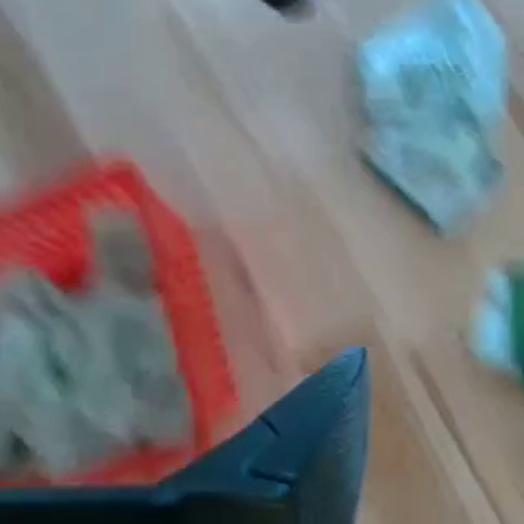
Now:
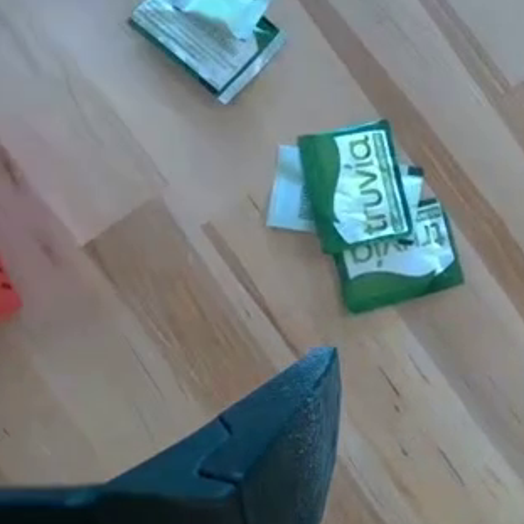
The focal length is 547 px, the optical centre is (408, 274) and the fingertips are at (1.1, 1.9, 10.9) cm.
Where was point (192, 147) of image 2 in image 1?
[408, 271]
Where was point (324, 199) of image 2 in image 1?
out of view
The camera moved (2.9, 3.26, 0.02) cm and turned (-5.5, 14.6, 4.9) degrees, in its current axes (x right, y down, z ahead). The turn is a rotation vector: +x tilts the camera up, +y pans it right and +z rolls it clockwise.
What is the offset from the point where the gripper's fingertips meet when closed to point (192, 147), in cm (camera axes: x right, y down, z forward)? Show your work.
Match in image 1: (408, 271)
Lens distortion: small
Without the rotation = (408, 271) rotated by (5.5, -14.6, -4.9) degrees = (263, 223)
Parallax in y = 223 - 147 = 76 px
Pixels from centre = 223 - 274 = -51 px
Depth = (focal length * move down - pixels from centre * move ahead) / parallax = (547 * 3.26 - (-51) * 0.02) / 76 = (1783.22 - (-1.02)) / 76 = 1784.24 / 76 = 23.5 cm
Right of the camera = (x - centre x) * depth / focal length = (192 - 408) * 23.5 / 547 = -9.3 cm
Down from the camera = (y - centre y) * depth / focal length = (147 - 274) * 23.5 / 547 = -5.5 cm
Offset = (right, down, depth) - fingertips = (-9.3, -5.5, 23.5) - (1.1, 1.9, 10.9) = (-10.4, -7.4, 12.6) cm
Between the fingers? no
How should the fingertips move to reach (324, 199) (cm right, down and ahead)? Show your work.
Match in image 1: out of view, so can't triangulate
Depth by eye ≈ 23.1 cm
Right of the camera = (x - centre x) * depth / focal length = (324 - 408) * 23.1 / 547 = -3.5 cm
Down from the camera = (y - centre y) * depth / focal length = (199 - 274) * 23.1 / 547 = -3.2 cm
Offset = (right, down, depth) - fingertips = (-3.5, -3.2, 23.1) - (1.1, 1.9, 10.9) = (-4.6, -5.1, 12.2) cm
Between the fingers? no
